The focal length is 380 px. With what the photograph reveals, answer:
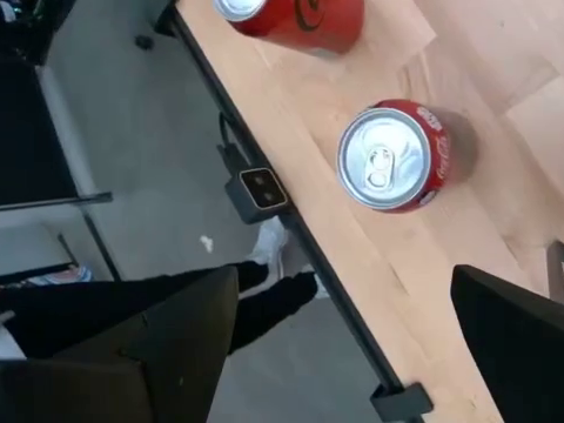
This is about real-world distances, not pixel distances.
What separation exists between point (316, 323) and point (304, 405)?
39.5 cm

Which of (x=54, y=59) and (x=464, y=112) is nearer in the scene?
(x=464, y=112)

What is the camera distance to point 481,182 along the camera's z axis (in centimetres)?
28.3

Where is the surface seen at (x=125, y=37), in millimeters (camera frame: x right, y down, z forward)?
(-720, -807, 1819)

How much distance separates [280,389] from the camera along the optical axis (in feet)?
5.311

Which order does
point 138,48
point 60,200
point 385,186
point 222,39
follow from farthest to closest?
point 60,200
point 138,48
point 222,39
point 385,186

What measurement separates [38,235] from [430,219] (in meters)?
2.586

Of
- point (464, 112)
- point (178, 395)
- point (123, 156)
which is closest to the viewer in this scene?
point (178, 395)

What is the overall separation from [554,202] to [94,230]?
7.804 ft

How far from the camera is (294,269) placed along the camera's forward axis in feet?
4.728

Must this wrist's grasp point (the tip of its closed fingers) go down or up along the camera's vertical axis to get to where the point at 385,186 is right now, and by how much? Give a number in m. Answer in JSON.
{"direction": "up", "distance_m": 0.033}

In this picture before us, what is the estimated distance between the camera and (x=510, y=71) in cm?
25.9

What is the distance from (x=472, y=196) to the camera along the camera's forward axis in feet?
0.945

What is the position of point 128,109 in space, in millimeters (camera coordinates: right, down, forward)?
(-732, -489, 1894)

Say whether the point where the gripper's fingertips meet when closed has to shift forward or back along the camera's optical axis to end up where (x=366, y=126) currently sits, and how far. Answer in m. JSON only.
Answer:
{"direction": "forward", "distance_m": 0.096}

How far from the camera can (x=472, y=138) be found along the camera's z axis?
28.1 centimetres

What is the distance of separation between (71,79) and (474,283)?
2482 millimetres

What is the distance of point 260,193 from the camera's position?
0.363 m

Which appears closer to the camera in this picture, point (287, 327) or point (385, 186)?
point (385, 186)

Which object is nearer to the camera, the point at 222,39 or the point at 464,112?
the point at 464,112

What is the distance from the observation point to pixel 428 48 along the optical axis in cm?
29.0

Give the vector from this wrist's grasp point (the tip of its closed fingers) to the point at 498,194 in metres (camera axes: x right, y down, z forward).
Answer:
(0.146, -0.032, 0.168)

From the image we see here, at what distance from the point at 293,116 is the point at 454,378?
28.3cm

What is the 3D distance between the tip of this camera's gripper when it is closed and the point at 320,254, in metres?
0.278

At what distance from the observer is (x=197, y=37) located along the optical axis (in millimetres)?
431

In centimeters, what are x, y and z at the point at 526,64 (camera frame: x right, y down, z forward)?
(17.2, -10.3, 25.2)

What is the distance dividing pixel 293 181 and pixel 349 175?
0.177 meters
